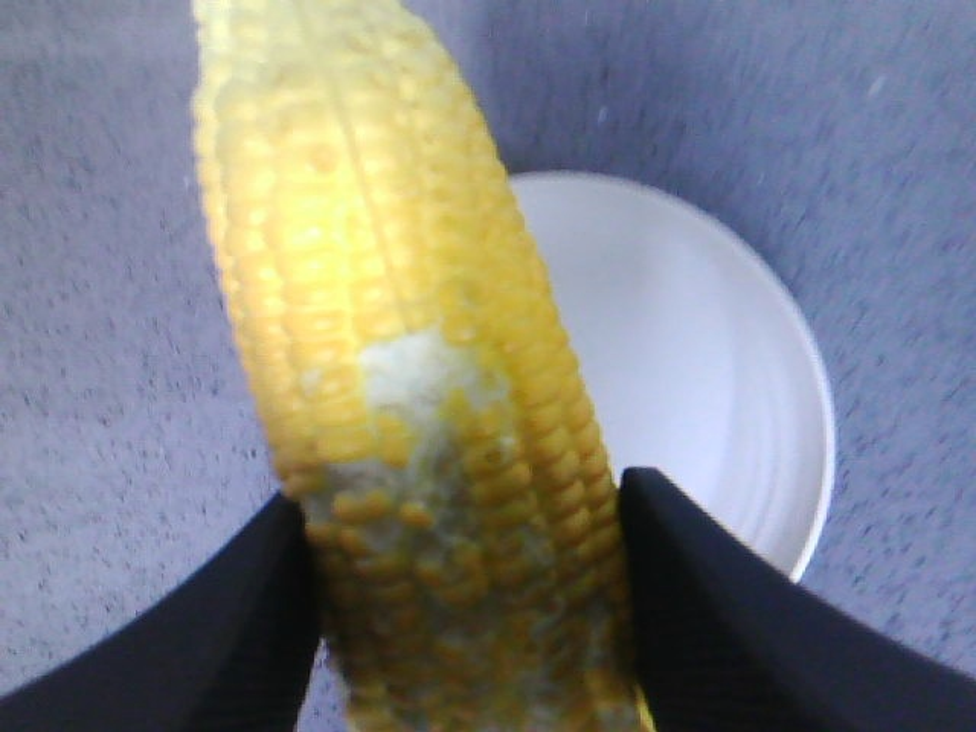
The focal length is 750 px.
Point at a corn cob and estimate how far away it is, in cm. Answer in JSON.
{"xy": [412, 366], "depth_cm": 9.2}
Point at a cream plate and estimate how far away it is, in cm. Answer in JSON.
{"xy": [706, 377], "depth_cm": 27.8}
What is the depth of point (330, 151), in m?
0.091
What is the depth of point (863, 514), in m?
0.266
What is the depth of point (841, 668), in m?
0.068
